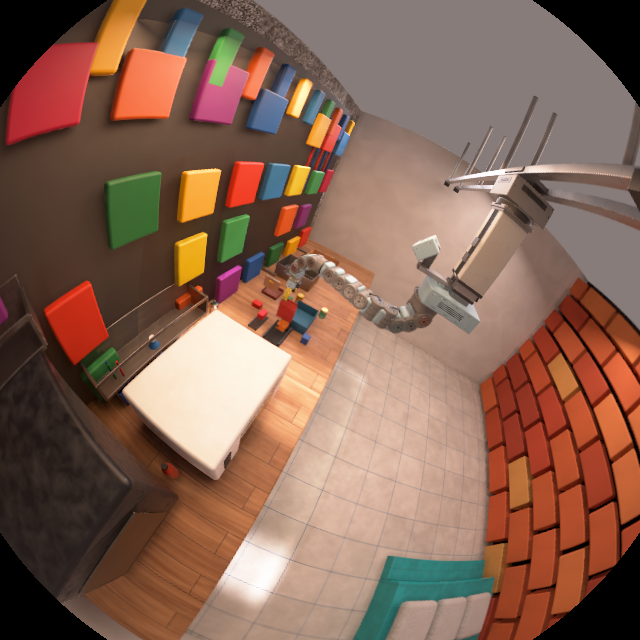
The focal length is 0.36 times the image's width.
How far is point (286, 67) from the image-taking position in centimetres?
64.8

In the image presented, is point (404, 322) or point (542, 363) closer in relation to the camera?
point (404, 322)

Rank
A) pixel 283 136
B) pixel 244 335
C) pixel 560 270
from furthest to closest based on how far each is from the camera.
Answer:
pixel 560 270
pixel 283 136
pixel 244 335

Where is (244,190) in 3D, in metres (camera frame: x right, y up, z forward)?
(-0.423, 0.725, 1.110)

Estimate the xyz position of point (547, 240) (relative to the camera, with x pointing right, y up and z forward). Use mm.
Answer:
(3173, 1109, 1969)

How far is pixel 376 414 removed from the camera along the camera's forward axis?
8.098 feet

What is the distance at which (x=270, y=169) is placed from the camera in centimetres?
121.7

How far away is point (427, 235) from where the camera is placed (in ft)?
8.984

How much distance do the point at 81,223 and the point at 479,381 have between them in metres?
5.147

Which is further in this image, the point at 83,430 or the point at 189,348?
the point at 189,348

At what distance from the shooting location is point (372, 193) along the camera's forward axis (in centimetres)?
271.1

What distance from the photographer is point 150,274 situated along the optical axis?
867mm

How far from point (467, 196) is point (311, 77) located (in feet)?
7.774

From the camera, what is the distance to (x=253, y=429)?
1023mm

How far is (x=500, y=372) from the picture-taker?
308.6 cm

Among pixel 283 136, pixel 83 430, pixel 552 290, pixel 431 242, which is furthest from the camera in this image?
pixel 552 290

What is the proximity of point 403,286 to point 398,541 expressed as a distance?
127.66 inches

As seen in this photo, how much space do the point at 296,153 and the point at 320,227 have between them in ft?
6.054

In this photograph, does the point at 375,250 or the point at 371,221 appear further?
the point at 375,250

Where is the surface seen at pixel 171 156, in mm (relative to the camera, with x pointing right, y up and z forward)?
(-576, 634, 607)

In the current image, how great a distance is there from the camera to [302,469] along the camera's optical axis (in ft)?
5.766

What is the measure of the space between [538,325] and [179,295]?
15.139 ft

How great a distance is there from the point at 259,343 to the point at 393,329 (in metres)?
0.644
